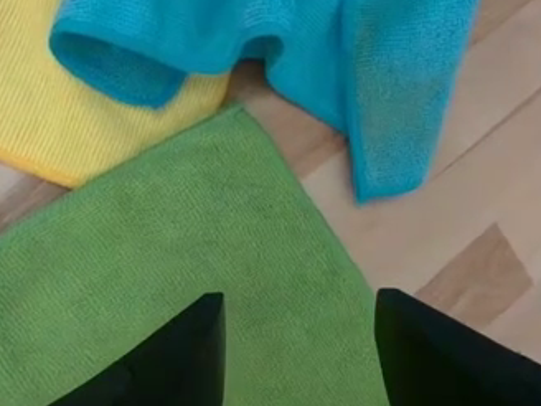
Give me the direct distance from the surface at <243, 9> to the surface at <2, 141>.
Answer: 0.117 m
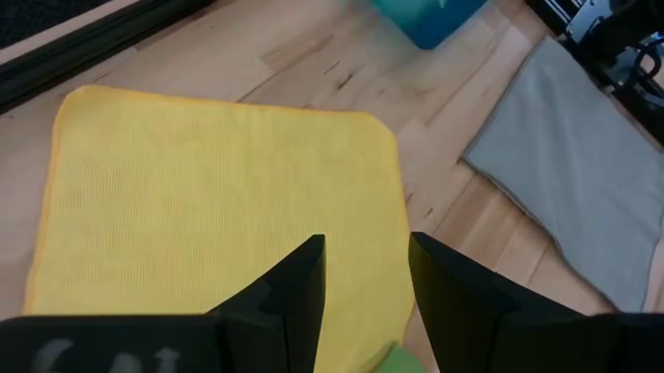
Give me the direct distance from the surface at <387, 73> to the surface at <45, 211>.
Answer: 0.343 m
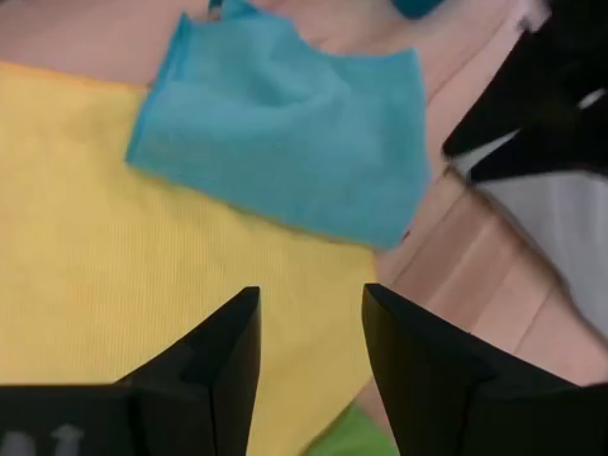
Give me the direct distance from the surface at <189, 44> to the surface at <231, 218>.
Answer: 0.126 m
